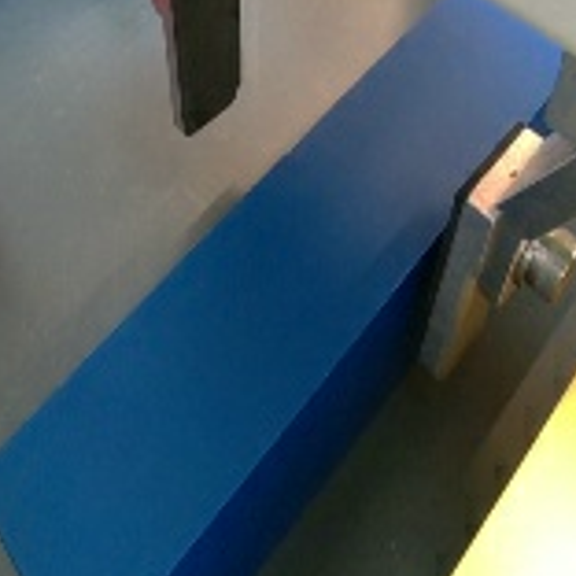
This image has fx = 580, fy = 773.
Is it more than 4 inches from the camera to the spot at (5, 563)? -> yes
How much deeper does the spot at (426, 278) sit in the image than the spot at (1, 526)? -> 1.2 inches
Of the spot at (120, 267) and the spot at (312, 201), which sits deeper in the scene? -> the spot at (120, 267)
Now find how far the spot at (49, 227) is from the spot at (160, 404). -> 3.7 inches
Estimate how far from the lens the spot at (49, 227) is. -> 7.1 inches
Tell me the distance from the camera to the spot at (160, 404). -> 4.2 inches
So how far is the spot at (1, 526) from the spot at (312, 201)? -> 3.0 inches
